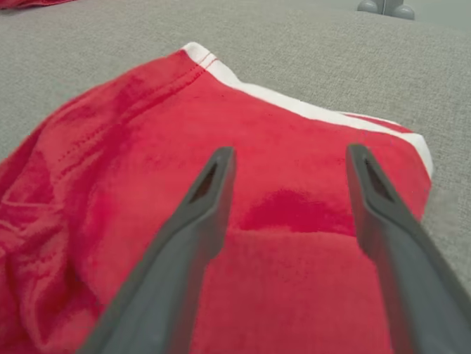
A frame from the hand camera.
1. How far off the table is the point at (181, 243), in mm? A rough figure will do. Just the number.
87
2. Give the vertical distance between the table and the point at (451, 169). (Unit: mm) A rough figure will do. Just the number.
0
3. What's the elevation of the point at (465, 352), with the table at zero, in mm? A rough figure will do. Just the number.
90
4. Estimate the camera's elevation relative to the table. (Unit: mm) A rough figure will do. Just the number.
154
